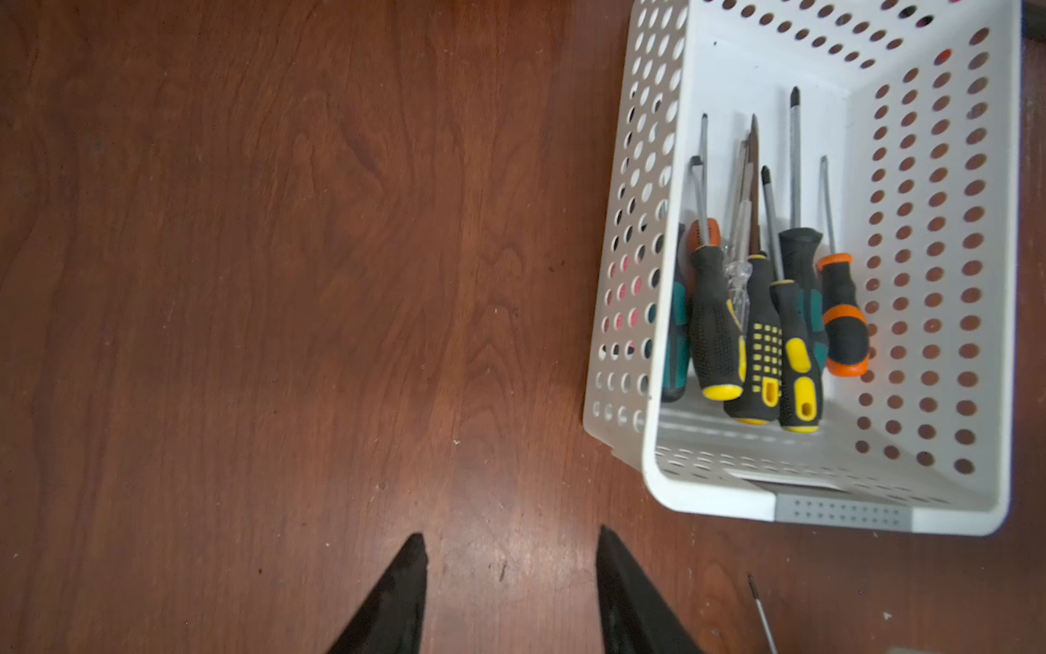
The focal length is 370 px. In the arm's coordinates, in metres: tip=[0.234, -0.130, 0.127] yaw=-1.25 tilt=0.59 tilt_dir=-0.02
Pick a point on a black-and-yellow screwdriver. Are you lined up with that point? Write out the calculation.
Black-and-yellow screwdriver: pixel (801, 373)
Spot straight below the gripper: (465, 452)
Error right in the image ≈ 0.184 m
Error up in the image ≈ 0.041 m
Image right, in the arm's axes = (cos(yaw), sin(yaw)) = (cos(-1.25), sin(-1.25)) = (0.315, -0.949)
Image up, in the arm's axes = (-sin(yaw), cos(yaw)) = (0.949, 0.315)
Move = error right × image right + error up × image up = 0.184 × (0.315, -0.949) + 0.041 × (0.949, 0.315) = (0.097, -0.162) m
Goal = tip + move = (0.234, -0.130) + (0.097, -0.162) = (0.331, -0.292) m
Distance to move = √(0.097² + (-0.162)²) = 0.189 m
Lined up (within 0.02 m)? 0.189 ≥ 0.02, so no
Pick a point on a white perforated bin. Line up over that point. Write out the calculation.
White perforated bin: pixel (906, 73)
Spot straight below the gripper: (465, 452)
Error right in the image ≈ 0.295 m
Error up in the image ≈ 0.232 m
Image right, in the arm's axes = (cos(yaw), sin(yaw)) = (cos(-1.25), sin(-1.25)) = (0.315, -0.949)
Image up, in the arm's axes = (-sin(yaw), cos(yaw)) = (0.949, 0.315)
Move = error right × image right + error up × image up = 0.295 × (0.315, -0.949) + 0.232 × (0.949, 0.315) = (0.313, -0.207) m
Goal = tip + move = (0.234, -0.130) + (0.313, -0.207) = (0.547, -0.337) m
Distance to move = √(0.313² + (-0.207)²) = 0.375 m
Already lined up (within 0.02 m)? 0.375 ≥ 0.02, so no
